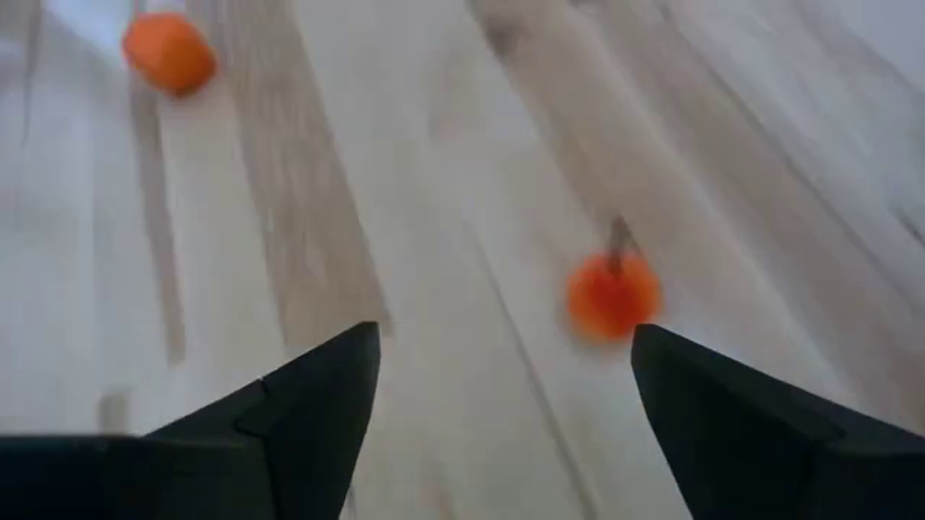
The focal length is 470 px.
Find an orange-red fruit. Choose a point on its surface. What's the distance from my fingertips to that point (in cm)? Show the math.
Where the fingertips would meet: pixel (509, 343), depth ≈ 10.9 cm
Orange-red fruit: pixel (614, 301), depth ≈ 16.9 cm
Ahead = object depth - fingertip depth = 16.9 - 10.9 = 6.0 cm
Right of the fingertips ≈ 4.4 cm
Down from the fingertips ≈ -0.5 cm
Total distance = sqrt(ahead^2 + right^2 + down^2) = sqrt(6.0^2 + 4.4^2 + (-0.5)^2) = 7.5 cm
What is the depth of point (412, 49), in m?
0.234
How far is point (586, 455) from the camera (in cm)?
15.3
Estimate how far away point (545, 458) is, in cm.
15.5
